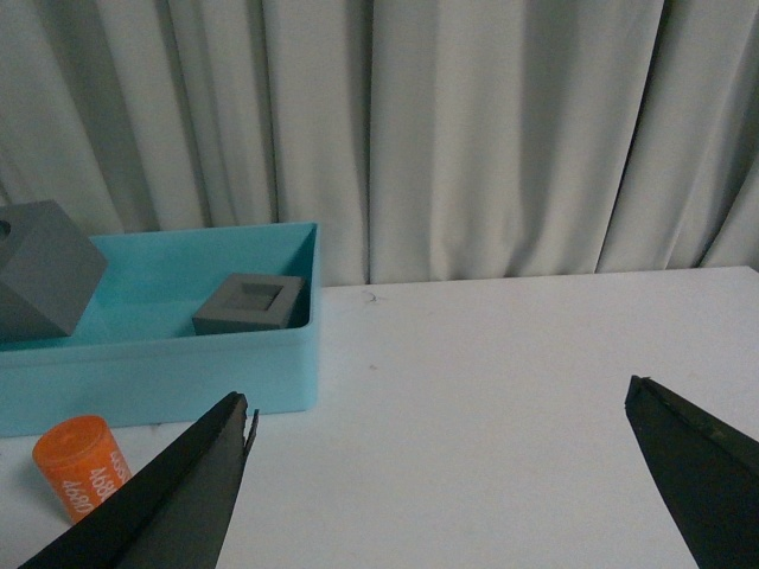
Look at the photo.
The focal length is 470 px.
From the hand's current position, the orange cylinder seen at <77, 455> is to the left.
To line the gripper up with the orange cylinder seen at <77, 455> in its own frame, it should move 21.0 cm to the left and 18.2 cm down.
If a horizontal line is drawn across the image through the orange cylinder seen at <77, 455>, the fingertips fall above it.
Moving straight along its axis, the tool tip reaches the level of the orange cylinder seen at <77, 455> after 13.8 cm.
